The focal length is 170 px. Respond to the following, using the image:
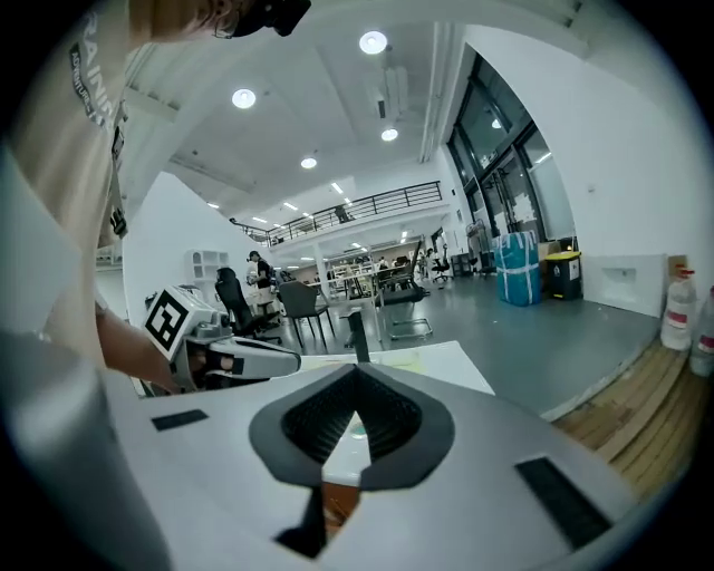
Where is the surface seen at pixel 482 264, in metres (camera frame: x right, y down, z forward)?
(3.740, -0.501, 4.325)

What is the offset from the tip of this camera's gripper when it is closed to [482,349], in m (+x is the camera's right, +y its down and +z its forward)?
(1.030, 0.503, 1.024)

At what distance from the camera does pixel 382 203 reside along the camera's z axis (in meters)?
6.117

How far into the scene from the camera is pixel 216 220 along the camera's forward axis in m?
3.227

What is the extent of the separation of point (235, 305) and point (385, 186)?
643.6 cm

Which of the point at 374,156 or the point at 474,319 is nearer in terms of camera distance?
the point at 474,319

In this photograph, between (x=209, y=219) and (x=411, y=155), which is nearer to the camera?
(x=209, y=219)

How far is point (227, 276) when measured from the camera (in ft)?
5.605

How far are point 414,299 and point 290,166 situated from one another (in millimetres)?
7125

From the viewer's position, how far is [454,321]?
1.818m

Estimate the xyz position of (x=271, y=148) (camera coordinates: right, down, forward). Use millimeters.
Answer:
(-2971, -4623, 4564)

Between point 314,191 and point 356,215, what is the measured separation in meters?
2.406

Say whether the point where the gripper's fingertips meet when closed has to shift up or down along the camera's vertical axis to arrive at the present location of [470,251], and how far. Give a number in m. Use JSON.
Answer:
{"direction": "up", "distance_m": 0.941}

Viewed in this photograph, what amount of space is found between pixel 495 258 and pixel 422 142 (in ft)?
18.588

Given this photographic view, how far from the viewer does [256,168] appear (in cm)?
530.5

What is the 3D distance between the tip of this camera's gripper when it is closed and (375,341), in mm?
1806

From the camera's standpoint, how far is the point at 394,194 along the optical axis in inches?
232.80

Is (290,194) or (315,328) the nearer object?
(315,328)

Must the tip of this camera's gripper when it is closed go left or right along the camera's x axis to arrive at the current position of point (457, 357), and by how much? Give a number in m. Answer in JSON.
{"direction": "right", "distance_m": 0.291}

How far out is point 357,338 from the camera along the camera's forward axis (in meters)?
0.486

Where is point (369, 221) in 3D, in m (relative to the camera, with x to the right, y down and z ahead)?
(0.464, -2.207, 5.930)

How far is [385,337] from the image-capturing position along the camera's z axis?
185.7 centimetres

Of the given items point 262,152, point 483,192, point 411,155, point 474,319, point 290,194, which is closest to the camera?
point 474,319

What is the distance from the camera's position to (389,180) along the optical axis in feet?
19.704

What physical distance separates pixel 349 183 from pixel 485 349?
24.359 ft

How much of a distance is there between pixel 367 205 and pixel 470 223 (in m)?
3.849

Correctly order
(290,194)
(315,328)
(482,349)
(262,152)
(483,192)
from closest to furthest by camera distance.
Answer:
(482,349), (315,328), (483,192), (262,152), (290,194)
